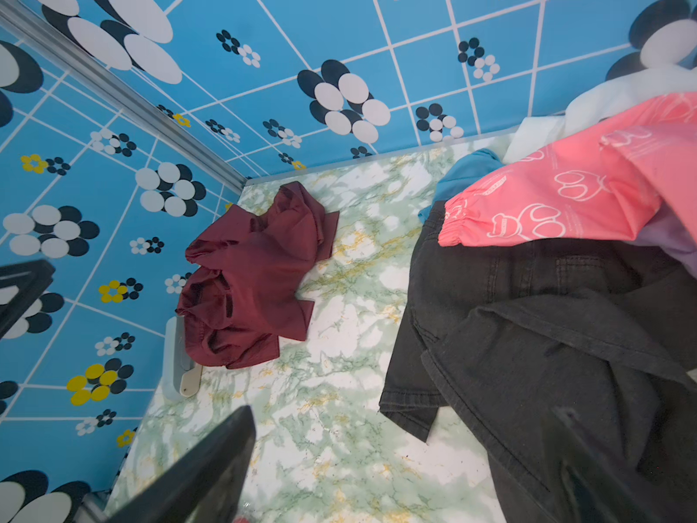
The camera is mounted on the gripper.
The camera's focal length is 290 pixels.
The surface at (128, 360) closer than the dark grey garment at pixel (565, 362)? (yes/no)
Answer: No.
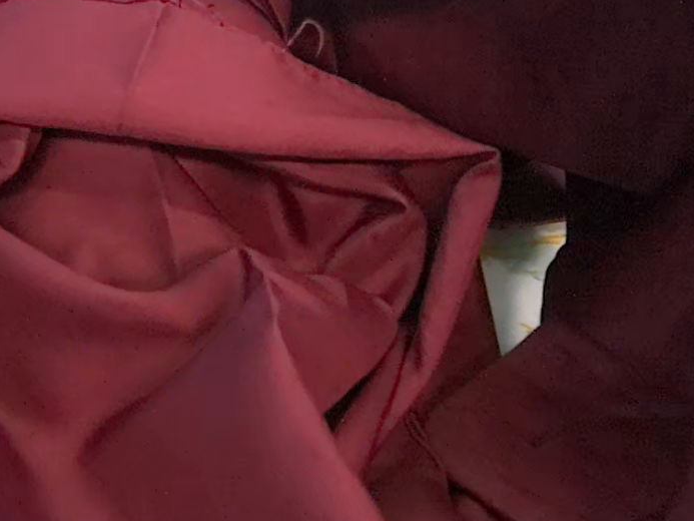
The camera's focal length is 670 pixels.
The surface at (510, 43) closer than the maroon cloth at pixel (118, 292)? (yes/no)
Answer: No.
